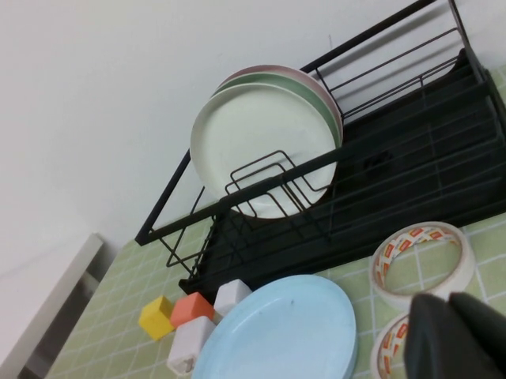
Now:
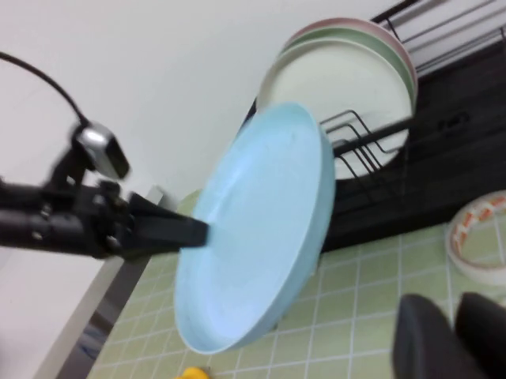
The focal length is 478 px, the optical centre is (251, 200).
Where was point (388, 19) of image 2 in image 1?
[317, 69]
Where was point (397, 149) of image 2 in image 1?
[326, 187]
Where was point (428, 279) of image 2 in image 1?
[354, 310]
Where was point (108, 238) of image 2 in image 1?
moved
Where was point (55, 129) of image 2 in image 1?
out of view
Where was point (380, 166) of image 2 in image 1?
[311, 205]
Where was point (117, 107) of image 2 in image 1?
[55, 154]
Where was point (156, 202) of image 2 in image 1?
[94, 252]
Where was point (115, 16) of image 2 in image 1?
[53, 64]
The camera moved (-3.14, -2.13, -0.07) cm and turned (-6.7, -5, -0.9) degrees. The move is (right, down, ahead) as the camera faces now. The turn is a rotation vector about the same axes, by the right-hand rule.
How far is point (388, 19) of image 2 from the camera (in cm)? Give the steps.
Same point in image 1: (317, 69)
Lens distortion: small
With the camera's turn undone = (317, 69) rotated by (6.7, 5, 0.9) degrees = (366, 5)
Shift in x = 366 - 388 = -22 px
Pixels from centre = 366 - 251 = 115 px
Depth = (focal length · move right - pixels from centre · move ahead) / shift = (478 · (-3.14) - 115 · (-0.07)) / (-22) = (-1500.92 - (-8.05)) / (-22) = -1492.87 / (-22) = 67.9 cm
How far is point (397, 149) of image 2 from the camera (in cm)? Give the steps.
Same point in image 1: (326, 187)
Lens distortion: small
With the camera's turn undone = (326, 187) rotated by (6.7, 5, 0.9) degrees = (371, 131)
Shift in x = 371 - 397 = -26 px
Pixels from centre = 371 - 251 = 120 px
Depth = (focal length · move right - pixels from centre · move ahead) / shift = (478 · (-3.14) - 120 · (-0.07)) / (-26) = (-1500.92 - (-8.4)) / (-26) = -1492.52 / (-26) = 57.4 cm
